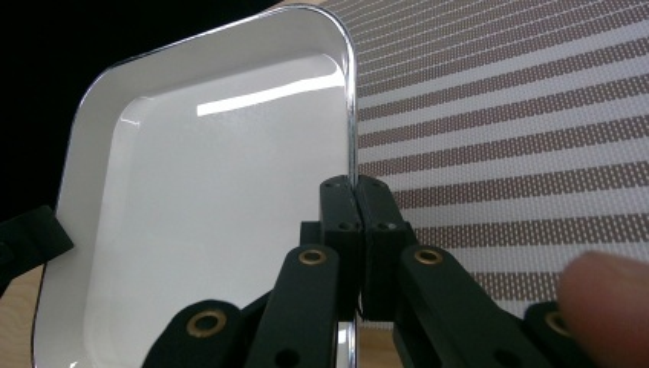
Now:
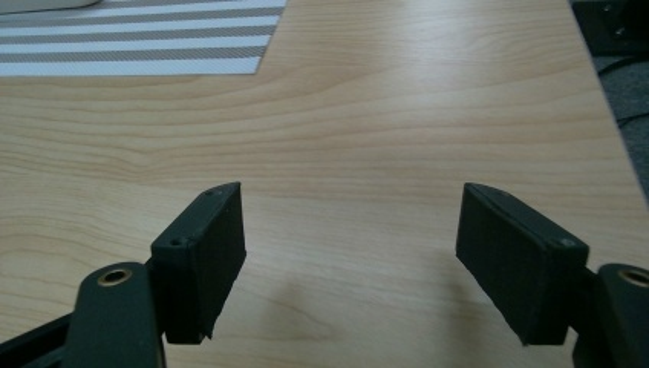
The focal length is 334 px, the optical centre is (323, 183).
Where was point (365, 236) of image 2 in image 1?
out of view
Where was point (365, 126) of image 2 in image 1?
out of view
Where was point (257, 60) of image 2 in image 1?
out of view
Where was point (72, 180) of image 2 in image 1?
out of view
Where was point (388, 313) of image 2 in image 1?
out of view
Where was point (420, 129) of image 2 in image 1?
out of view
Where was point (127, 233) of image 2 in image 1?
out of view
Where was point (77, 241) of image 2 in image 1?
out of view
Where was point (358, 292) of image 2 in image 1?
out of view
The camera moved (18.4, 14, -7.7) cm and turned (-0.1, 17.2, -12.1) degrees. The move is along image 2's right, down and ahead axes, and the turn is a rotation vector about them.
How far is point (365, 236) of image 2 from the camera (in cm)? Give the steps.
Same point in image 1: out of view, so can't triangulate
Depth ≈ 12.5 cm
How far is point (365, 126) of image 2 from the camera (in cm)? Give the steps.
Same point in image 1: out of view, so can't triangulate
Depth ≈ 15.5 cm
